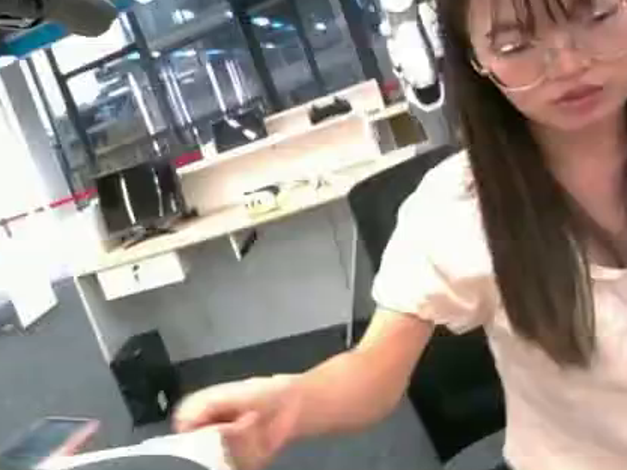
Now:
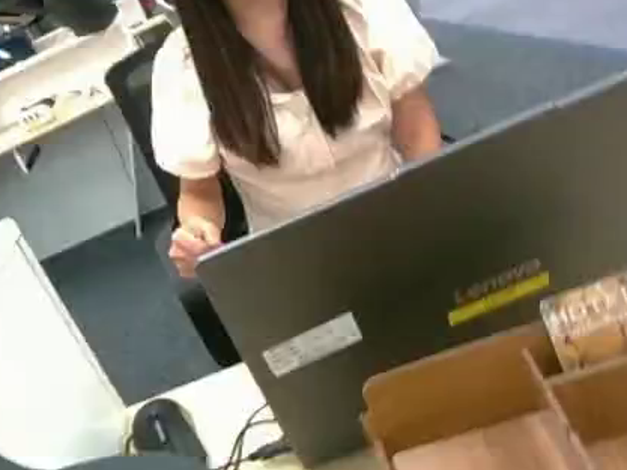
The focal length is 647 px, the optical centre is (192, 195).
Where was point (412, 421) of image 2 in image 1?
out of view
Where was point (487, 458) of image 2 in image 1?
out of view
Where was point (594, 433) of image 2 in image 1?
out of view
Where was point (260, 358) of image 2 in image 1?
out of view
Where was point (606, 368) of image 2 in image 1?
out of view
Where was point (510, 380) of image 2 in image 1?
out of view
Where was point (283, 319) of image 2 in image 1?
out of view
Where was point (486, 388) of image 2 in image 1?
out of view
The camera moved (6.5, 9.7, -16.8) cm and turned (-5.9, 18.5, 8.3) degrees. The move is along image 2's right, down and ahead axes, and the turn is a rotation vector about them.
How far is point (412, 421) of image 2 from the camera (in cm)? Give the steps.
Match in image 1: out of view, so can't triangulate
Estimated depth: about 37.2 cm
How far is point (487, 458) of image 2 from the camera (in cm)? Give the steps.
Match in image 1: out of view, so can't triangulate
Estimated depth: about 36.2 cm
